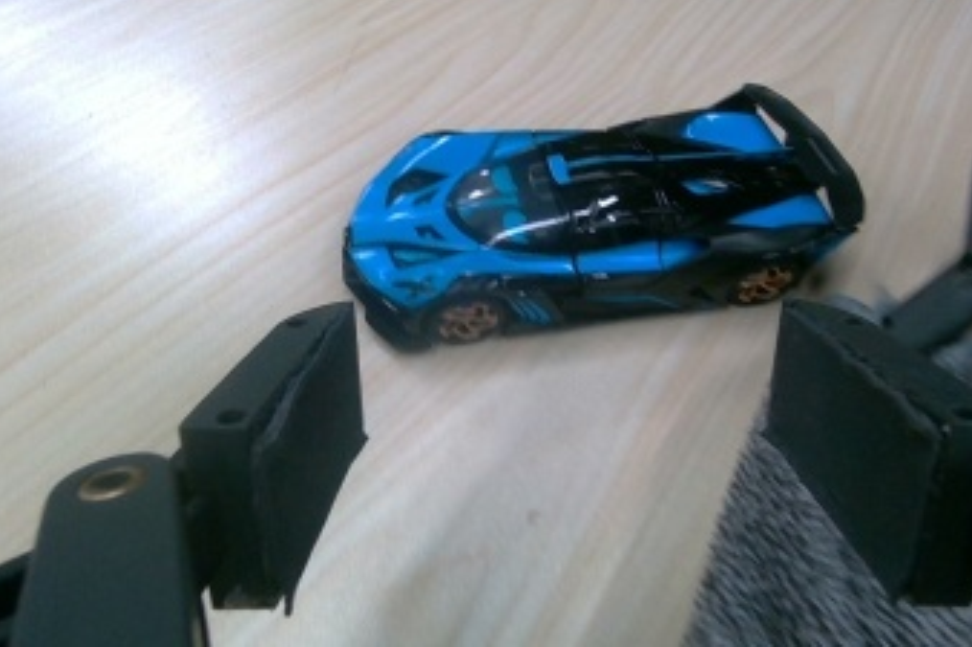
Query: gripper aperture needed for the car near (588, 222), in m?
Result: Roughly 0.058 meters
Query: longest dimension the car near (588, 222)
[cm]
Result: Roughly 15.3 centimeters
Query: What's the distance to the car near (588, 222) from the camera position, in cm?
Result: Roughly 17.7 centimeters
